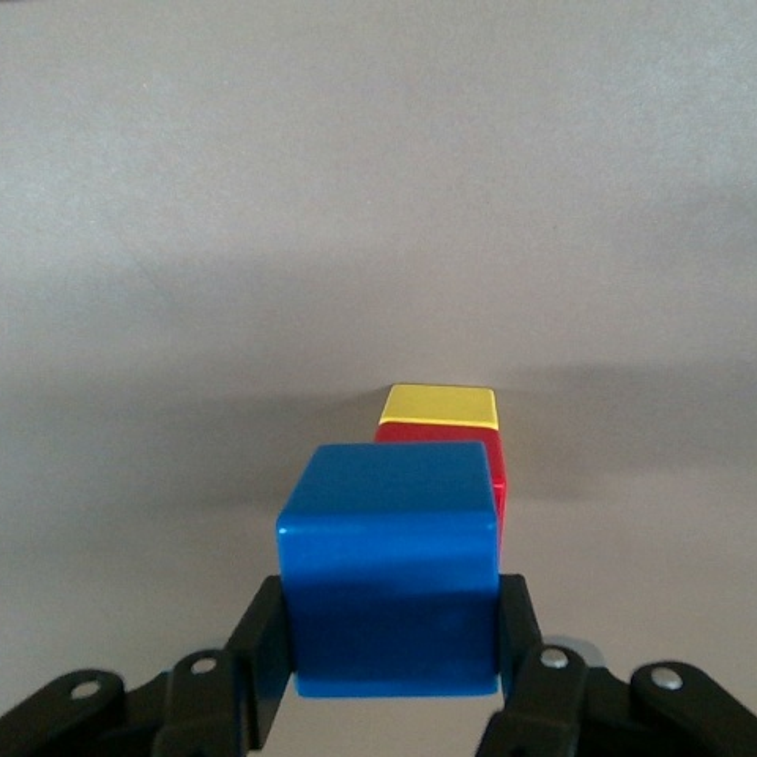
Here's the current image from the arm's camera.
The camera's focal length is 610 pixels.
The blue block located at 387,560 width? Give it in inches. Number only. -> 2
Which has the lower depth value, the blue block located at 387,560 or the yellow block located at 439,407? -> blue block
